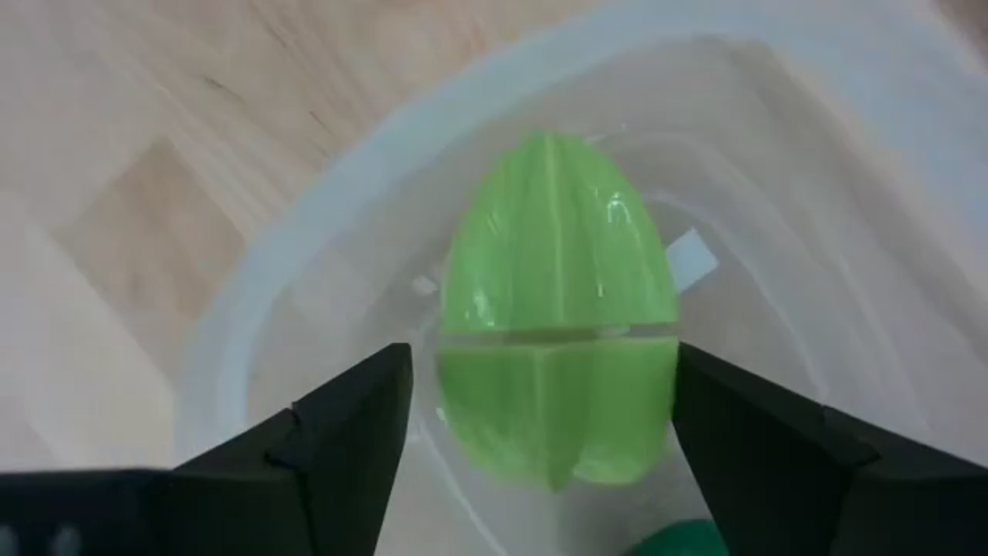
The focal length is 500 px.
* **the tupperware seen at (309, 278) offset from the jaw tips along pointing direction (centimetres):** 4.0
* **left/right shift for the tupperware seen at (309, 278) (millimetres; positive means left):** 65
